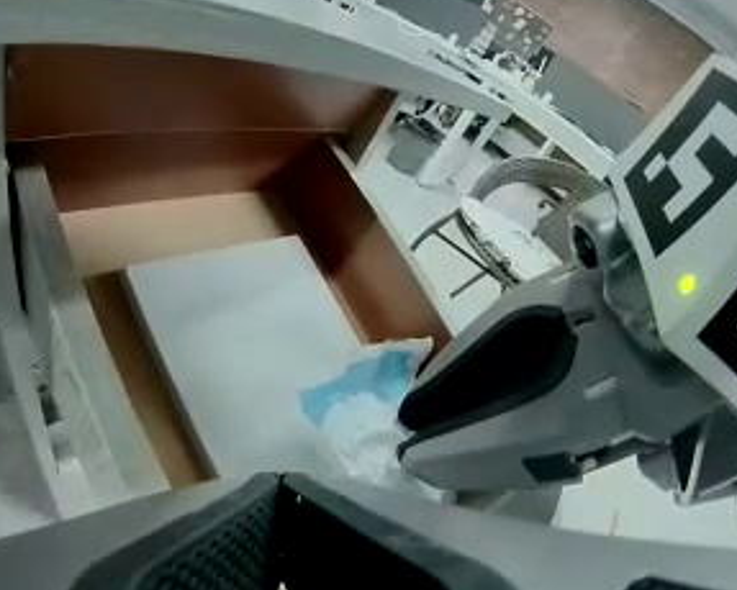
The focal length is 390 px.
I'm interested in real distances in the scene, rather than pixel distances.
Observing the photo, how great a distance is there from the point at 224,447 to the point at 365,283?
0.455 ft

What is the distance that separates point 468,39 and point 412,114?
88.0 centimetres

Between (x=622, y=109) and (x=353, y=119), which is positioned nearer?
(x=353, y=119)

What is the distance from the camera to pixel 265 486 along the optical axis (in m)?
0.098

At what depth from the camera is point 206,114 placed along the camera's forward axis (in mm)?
145

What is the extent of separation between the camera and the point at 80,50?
80mm

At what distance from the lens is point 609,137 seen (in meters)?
1.722

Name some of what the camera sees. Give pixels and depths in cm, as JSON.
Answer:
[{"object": "wrapper", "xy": [353, 396], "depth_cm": 18.1}]

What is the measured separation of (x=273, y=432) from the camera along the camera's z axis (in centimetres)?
16.4

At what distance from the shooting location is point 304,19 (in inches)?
3.67

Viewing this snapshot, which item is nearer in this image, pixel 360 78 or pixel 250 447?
pixel 360 78

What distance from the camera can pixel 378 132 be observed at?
0.237m

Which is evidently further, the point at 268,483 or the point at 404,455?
the point at 404,455

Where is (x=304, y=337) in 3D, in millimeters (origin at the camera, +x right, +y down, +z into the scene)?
(-34, 23, 205)

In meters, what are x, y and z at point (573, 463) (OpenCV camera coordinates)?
(0.077, 0.060, 0.133)

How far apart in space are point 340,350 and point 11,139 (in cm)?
18.4

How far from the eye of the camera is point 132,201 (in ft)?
0.577

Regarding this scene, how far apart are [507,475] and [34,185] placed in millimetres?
201
